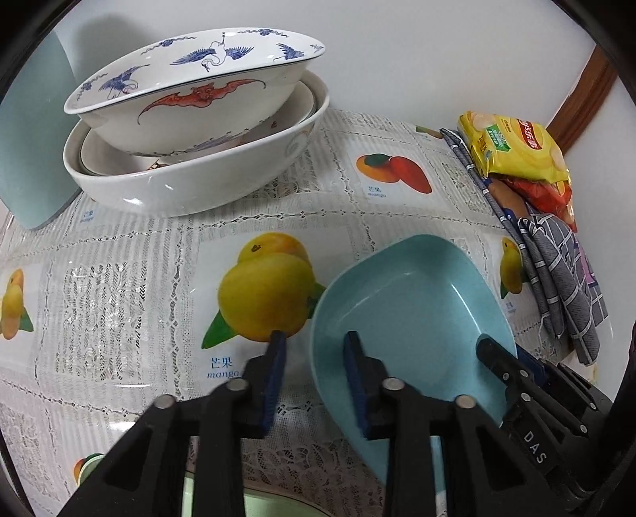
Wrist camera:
<question>How much distance separates the camera from the surface at [338, 264]?
A. 82 mm B. 151 mm</question>
<answer>B. 151 mm</answer>
<question>Are the camera and the light blue square plate at pixel [409, 314] separated by more than 300 mm?
A. Yes B. No</question>
<answer>B. No</answer>
<question>Checking: how far is the surface at [178, 126] from my camera right now?
A. 84 mm B. 52 mm</question>
<answer>A. 84 mm</answer>
<question>So how far is the light blue square plate at pixel [409, 314] from the surface at [346, 248]?
A. 128 mm B. 59 mm C. 27 mm D. 12 mm</question>
<answer>B. 59 mm</answer>
<question>I'd like the distance from the camera to the surface at [430, 212].
A. 420 mm B. 198 mm</question>
<answer>B. 198 mm</answer>
<question>How much farther from the viewer is the surface at [346, 248] than the surface at [235, 407]?
A. 95 mm B. 58 mm</question>
<answer>A. 95 mm</answer>
<question>Compute the depth of the surface at [165, 348] in camera coordinates.
A. 70 mm B. 110 mm</question>
<answer>B. 110 mm</answer>
<question>Please tell me the depth of the surface at [192, 191] as seen from the camera.
A. 151 mm B. 104 mm</question>
<answer>B. 104 mm</answer>
